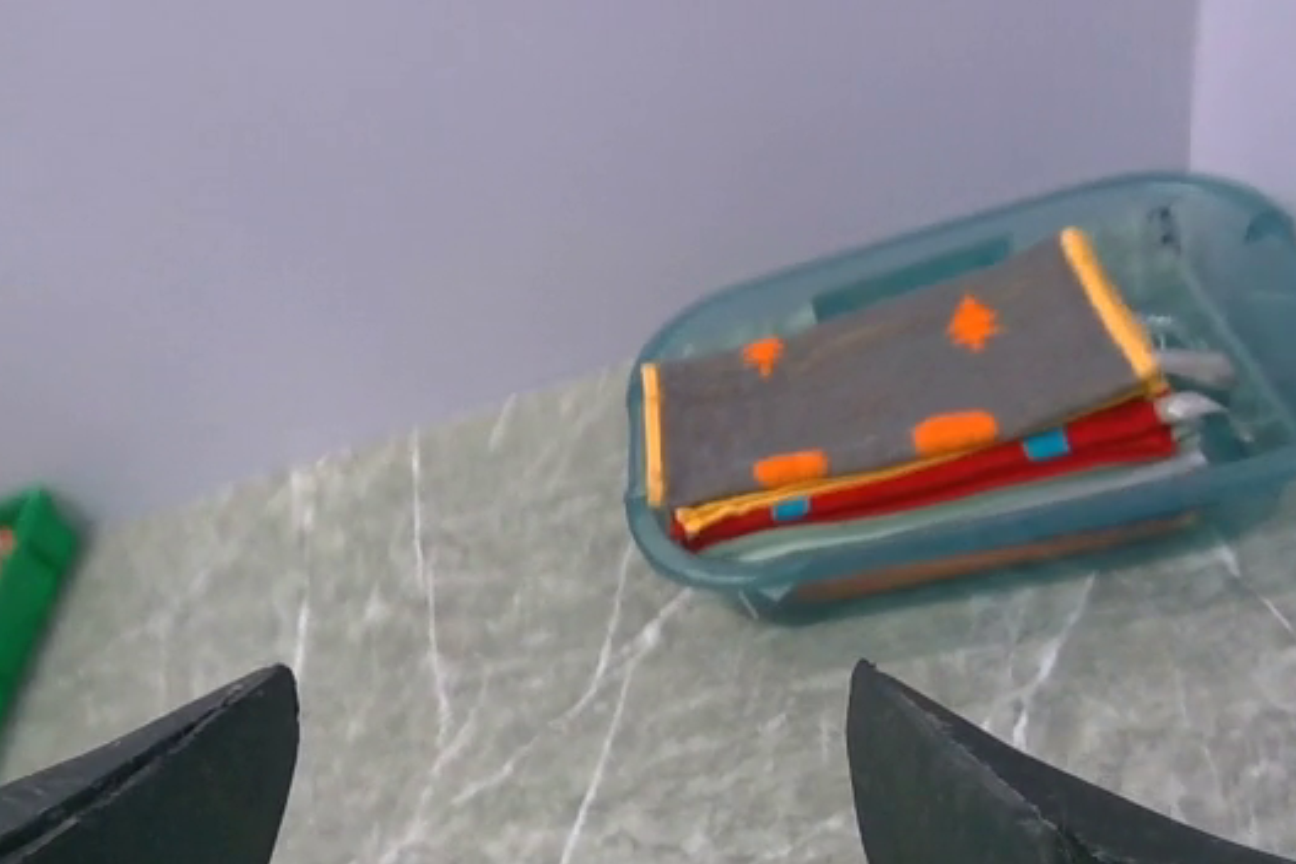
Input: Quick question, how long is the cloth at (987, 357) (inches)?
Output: About 10.0 inches.
